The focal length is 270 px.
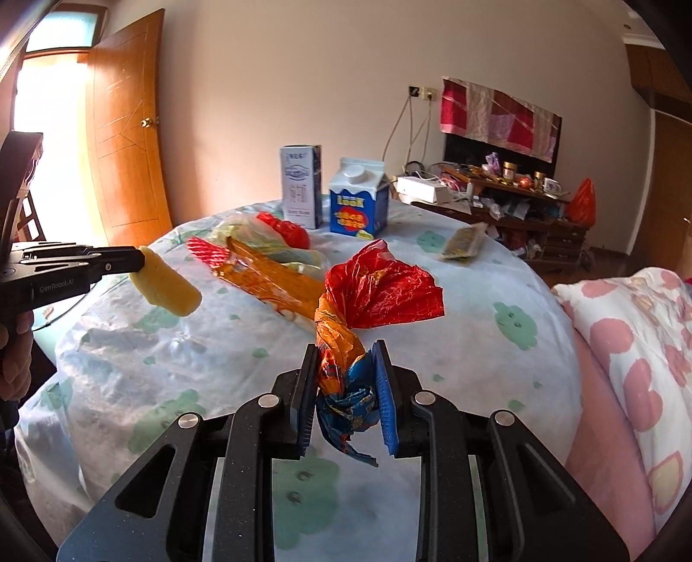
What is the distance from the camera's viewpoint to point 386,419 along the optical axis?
0.246 feet

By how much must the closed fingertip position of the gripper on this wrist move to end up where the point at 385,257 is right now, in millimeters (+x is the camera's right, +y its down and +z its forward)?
(26, -53, 36)

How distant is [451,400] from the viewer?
15.7 cm

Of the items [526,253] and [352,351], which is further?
[526,253]

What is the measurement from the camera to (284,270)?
0.236 meters

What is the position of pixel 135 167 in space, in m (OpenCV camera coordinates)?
(-1.503, -0.846, 1.361)

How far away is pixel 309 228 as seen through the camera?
416mm

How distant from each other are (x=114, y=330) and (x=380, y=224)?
0.374m

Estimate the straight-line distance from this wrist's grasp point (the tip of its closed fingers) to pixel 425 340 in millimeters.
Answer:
106

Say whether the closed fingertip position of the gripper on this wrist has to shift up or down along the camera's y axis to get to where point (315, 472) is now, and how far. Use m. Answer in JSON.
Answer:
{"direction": "down", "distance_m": 0.065}

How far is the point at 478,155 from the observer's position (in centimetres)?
140.3

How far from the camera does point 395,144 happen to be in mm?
1523

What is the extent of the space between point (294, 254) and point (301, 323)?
0.287 ft

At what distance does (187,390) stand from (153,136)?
76.43 inches

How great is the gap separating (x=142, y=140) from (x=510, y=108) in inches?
97.07

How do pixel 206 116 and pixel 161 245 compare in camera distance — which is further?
pixel 206 116

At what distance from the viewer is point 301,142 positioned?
1.525 meters

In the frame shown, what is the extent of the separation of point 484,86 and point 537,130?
49.9cm

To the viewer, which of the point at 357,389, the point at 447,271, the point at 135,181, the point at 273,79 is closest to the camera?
the point at 357,389

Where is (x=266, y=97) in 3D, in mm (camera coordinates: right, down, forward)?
(-481, -1176, 1338)

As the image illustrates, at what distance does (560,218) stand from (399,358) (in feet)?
6.120

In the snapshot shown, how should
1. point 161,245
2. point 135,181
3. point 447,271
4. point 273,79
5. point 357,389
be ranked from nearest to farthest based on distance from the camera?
point 357,389 → point 447,271 → point 161,245 → point 273,79 → point 135,181

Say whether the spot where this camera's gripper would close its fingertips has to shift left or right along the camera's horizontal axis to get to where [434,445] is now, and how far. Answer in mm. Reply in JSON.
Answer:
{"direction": "right", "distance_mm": 22}

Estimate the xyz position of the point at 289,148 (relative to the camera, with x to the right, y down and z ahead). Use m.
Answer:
(-0.078, -0.198, 0.351)

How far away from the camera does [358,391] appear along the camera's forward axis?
0.322ft

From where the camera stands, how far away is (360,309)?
149mm
